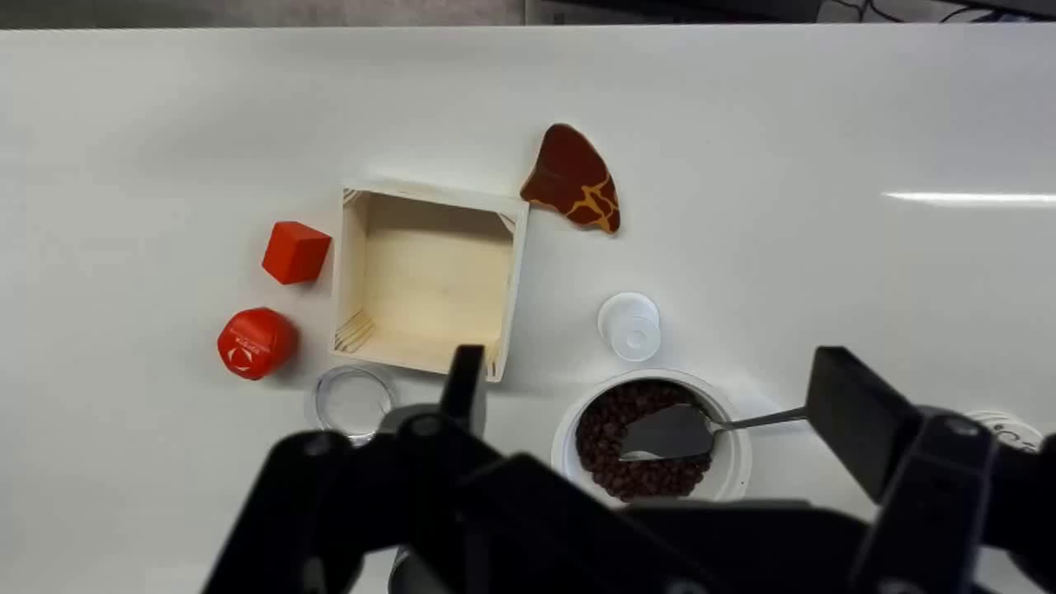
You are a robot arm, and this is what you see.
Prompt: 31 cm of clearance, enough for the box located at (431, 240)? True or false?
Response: True

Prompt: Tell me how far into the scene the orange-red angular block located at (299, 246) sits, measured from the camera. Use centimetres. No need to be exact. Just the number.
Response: 47

